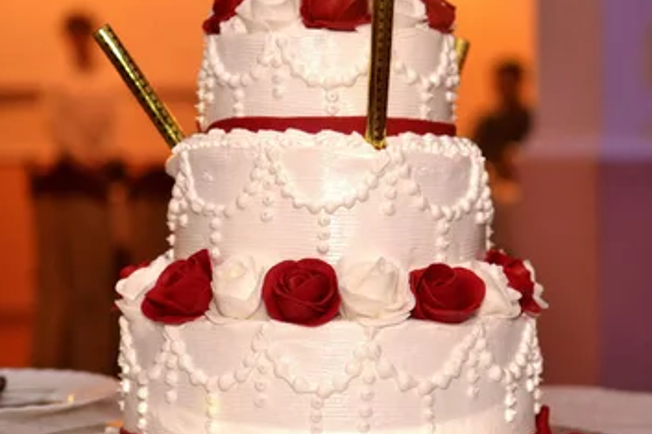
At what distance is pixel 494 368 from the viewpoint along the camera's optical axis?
2000 mm

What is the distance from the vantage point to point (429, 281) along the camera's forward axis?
1938 mm

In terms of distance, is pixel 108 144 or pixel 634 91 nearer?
pixel 634 91

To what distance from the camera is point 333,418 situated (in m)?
1.89

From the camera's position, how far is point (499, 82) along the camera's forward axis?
943 centimetres

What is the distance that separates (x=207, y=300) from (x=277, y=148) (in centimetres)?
21

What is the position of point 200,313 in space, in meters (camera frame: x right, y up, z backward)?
(-0.15, -0.12, -1.96)

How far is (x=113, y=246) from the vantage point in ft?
22.5

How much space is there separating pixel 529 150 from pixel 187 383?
398cm

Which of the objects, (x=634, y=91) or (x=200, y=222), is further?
(x=634, y=91)

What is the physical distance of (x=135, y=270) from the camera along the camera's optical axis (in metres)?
2.13

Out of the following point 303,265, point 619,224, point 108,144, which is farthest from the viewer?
point 108,144

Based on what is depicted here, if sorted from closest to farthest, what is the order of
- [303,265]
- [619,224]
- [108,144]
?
1. [303,265]
2. [619,224]
3. [108,144]

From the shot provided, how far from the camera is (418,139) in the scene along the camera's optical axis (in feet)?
6.69

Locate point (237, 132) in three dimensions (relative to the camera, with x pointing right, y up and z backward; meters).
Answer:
(-0.11, 0.11, -2.05)

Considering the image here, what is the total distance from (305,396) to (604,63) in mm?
3856

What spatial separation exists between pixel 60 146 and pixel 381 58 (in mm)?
7694

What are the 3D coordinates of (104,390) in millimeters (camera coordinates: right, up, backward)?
(-352, -276, -2537)

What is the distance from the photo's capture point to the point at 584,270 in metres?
5.56

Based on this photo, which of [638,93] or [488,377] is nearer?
[488,377]

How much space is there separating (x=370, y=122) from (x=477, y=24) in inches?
417

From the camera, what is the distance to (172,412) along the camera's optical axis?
1.99 meters

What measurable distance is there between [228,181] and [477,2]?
34.6 ft
